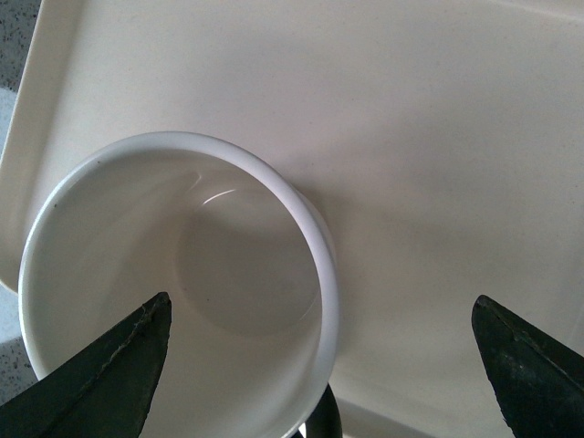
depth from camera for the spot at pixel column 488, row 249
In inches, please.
6.6
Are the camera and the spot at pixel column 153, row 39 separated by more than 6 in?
Yes.
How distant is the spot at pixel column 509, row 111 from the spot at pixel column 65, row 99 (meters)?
0.230
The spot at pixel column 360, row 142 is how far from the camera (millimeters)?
176
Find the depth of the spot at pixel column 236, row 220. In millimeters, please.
185
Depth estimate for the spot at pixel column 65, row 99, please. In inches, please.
7.9
